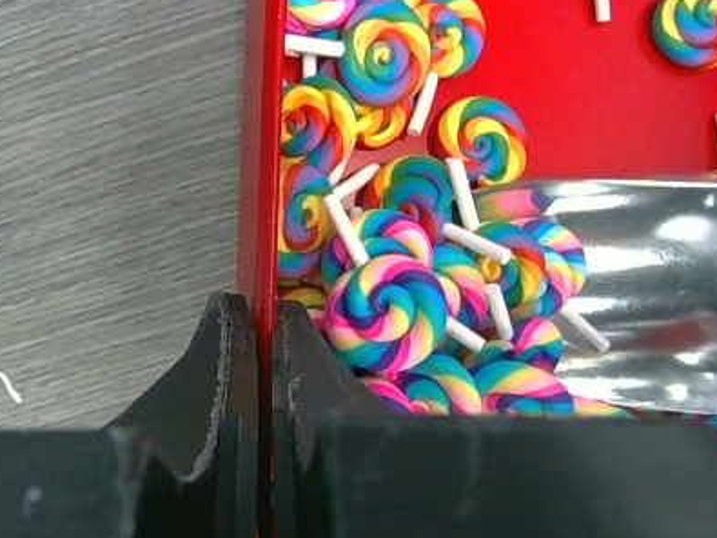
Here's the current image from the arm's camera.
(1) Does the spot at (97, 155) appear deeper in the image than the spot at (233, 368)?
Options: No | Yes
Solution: Yes
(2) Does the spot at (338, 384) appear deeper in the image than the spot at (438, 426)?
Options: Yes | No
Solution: Yes
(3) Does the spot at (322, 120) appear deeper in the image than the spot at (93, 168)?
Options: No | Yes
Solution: No
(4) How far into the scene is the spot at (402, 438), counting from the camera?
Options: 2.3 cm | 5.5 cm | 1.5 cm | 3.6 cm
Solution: 3.6 cm
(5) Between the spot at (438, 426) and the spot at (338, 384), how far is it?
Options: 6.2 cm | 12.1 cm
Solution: 6.2 cm
